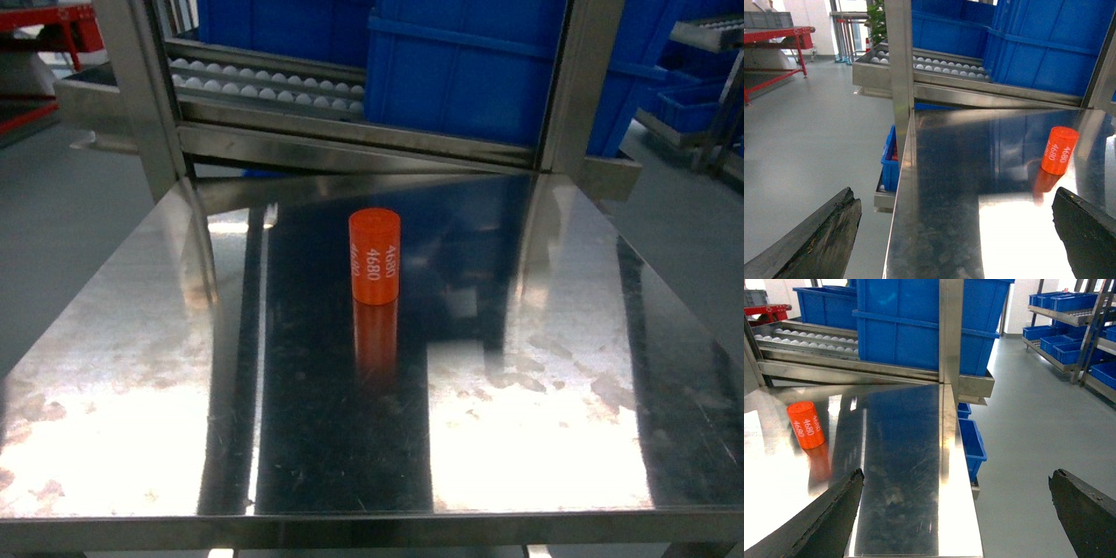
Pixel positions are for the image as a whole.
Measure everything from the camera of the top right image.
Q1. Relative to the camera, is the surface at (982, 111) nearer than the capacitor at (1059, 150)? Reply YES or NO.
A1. NO

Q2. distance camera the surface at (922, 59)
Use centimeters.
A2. 107.8

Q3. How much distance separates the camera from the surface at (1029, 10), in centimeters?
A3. 70.4

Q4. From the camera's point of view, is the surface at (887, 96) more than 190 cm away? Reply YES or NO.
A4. NO

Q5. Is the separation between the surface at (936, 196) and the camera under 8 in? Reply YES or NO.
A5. NO

